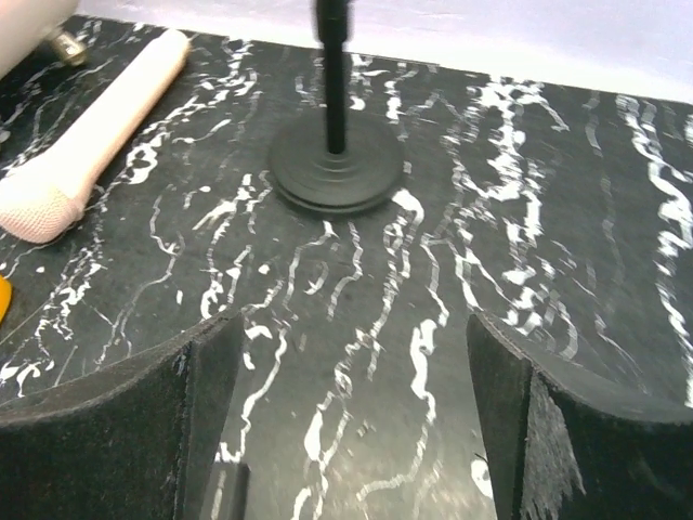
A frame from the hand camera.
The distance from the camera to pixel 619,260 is 0.338 meters.
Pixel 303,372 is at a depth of 0.299 meters.
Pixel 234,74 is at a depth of 0.453 meters.
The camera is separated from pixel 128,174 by 0.387 meters.
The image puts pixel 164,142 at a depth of 0.406 meters.
